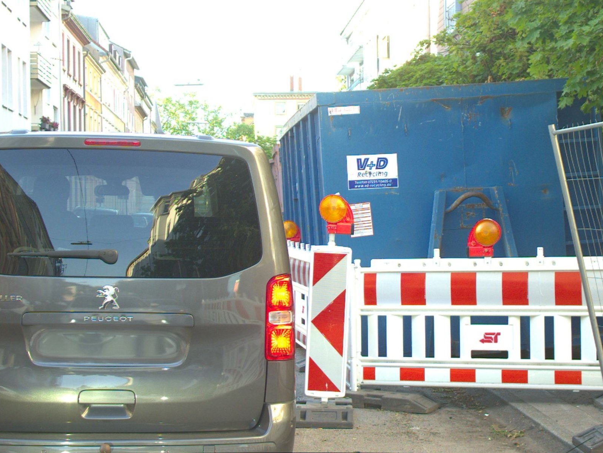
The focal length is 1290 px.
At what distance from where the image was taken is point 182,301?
5.82 metres

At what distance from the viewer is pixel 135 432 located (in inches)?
229

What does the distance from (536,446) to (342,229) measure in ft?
10.6

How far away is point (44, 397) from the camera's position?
5.78m

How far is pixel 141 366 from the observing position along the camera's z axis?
5.82 meters

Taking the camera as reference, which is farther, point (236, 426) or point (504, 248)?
point (504, 248)

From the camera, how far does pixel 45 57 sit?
175ft

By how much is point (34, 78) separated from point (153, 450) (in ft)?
141

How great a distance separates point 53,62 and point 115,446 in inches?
1799

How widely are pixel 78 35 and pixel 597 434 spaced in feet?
182

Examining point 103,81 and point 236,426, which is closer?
point 236,426

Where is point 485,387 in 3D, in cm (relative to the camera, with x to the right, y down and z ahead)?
(139, 121, 979)

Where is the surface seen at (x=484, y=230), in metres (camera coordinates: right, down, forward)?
(1.61, 0.04, 11.36)

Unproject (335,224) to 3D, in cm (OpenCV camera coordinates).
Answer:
(29, -2, 1111)

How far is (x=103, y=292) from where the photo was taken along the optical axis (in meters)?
5.80

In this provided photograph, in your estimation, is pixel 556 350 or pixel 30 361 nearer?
pixel 30 361

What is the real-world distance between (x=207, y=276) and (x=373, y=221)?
5.54m

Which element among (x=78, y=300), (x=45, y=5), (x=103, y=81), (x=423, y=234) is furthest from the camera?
(x=103, y=81)

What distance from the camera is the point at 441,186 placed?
11.3m

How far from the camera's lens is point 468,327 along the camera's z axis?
11.5m

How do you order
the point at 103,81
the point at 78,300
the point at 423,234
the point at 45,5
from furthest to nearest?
the point at 103,81 > the point at 45,5 > the point at 423,234 > the point at 78,300

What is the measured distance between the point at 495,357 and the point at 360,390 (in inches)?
88.4

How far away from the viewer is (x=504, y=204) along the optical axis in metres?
11.4
